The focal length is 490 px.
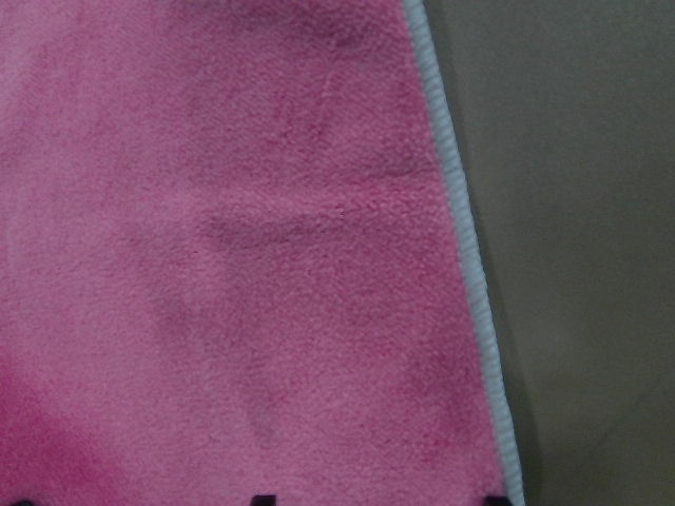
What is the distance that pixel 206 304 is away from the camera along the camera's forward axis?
0.175m

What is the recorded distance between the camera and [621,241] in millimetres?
131

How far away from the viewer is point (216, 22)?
0.523 feet

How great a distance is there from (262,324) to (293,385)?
0.024m

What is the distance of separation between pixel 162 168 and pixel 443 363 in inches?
4.63

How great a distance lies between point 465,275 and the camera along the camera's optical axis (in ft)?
0.468

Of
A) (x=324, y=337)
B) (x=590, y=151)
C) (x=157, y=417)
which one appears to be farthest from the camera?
(x=157, y=417)

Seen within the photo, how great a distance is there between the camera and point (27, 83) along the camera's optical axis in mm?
191

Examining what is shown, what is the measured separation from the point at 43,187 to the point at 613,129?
0.203m

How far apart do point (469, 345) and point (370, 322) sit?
31 millimetres

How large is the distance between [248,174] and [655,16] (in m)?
0.123

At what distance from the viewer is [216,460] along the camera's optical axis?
0.181m

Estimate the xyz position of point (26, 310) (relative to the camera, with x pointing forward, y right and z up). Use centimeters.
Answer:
(20.7, -13.2, -2.5)

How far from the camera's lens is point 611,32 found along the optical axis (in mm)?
126

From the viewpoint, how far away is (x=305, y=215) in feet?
0.512

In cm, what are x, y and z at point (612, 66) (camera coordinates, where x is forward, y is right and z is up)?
(12.7, 7.2, 4.8)

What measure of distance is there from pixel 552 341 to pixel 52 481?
0.212 m

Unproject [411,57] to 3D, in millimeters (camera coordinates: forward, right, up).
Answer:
(139, 21, 56)

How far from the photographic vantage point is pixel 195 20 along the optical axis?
0.532 feet

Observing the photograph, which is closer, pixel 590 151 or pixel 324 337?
pixel 590 151

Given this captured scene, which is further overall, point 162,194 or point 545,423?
point 162,194

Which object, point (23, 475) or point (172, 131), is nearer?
point (172, 131)

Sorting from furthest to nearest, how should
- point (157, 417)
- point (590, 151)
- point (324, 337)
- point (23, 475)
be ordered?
point (23, 475) > point (157, 417) > point (324, 337) > point (590, 151)
